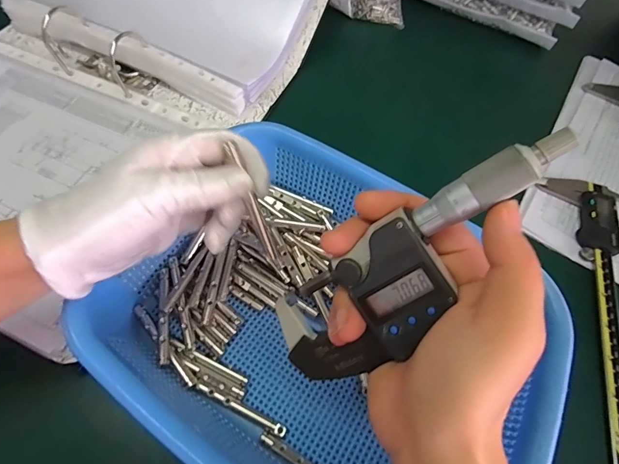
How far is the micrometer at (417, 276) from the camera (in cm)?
17.1
